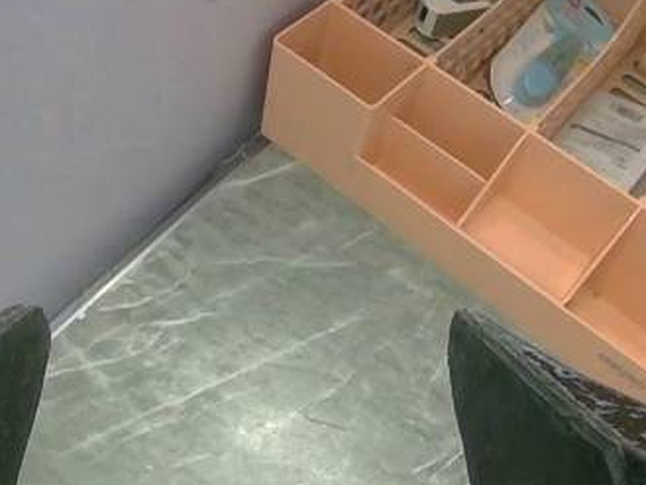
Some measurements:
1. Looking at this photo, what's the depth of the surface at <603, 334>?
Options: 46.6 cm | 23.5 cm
46.6 cm
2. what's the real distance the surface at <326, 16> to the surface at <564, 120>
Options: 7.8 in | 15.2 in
7.8 in
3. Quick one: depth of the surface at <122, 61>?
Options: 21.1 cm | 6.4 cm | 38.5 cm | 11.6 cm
38.5 cm
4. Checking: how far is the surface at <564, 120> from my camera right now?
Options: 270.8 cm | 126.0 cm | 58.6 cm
58.6 cm
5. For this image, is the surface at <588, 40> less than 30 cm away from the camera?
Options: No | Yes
No
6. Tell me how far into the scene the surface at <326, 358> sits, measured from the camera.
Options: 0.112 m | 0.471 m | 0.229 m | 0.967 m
0.471 m
